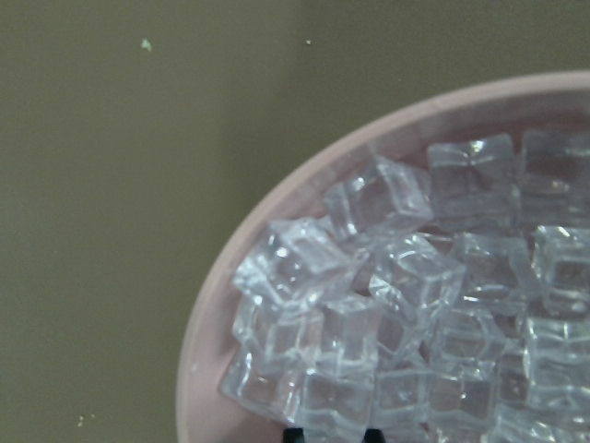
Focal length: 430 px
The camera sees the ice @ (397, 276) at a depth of 150 millimeters.
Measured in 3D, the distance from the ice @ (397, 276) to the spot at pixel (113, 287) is 180 millimeters.
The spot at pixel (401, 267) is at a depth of 149 millimeters.
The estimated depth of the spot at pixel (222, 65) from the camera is 208 millimeters.
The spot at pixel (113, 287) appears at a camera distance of 254 millimeters.
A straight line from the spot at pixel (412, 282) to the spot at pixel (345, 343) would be 32 millimeters long.
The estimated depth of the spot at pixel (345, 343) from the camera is 151 millimeters.
